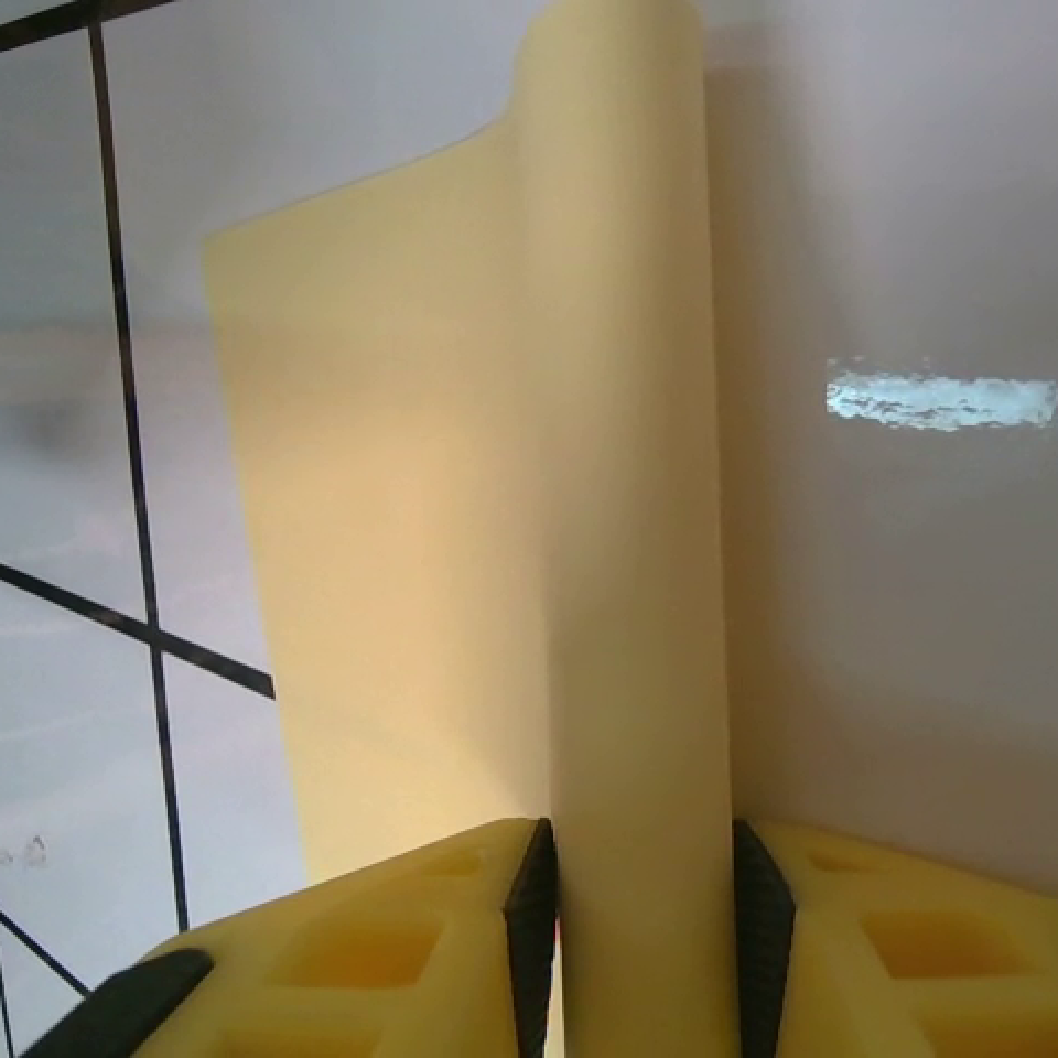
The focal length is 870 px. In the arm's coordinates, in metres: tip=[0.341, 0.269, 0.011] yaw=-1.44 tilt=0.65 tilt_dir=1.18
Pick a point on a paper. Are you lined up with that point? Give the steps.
Paper: at (433, 483)
Where the gripper would land, going straight down: (651, 859)
Offset right in the image ≈ -0.032 m
Offset up in the image ≈ 0.039 m
Image right, in the arm's axes = (cos(yaw), sin(yaw)) = (cos(-1.44), sin(-1.44)) = (0.130, -0.991)
Image up, in the arm's axes = (-sin(yaw), cos(yaw)) = (0.991, 0.130)
Move = offset right * image right + offset up * image up = -0.032 * (0.130, -0.991) + 0.039 * (0.991, 0.130) = (0.034, 0.037) m
New position = tip + move = (0.341, 0.269) + (0.034, 0.037) = (0.375, 0.306) m
Length of the move = sqrt(0.034^2 + 0.037^2) = 0.050 m
Lined up (within 0.02 m)? 0.050 >= 0.02, so no
